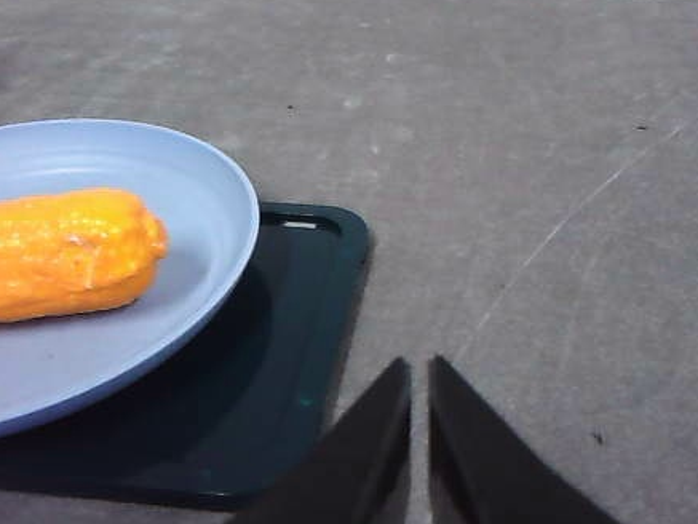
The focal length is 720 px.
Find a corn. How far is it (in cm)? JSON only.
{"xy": [80, 251], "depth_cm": 26.2}
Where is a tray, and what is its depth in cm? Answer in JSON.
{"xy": [230, 414], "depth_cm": 25.3}
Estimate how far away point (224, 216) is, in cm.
32.9
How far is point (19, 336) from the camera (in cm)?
27.9
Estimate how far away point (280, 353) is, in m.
0.28
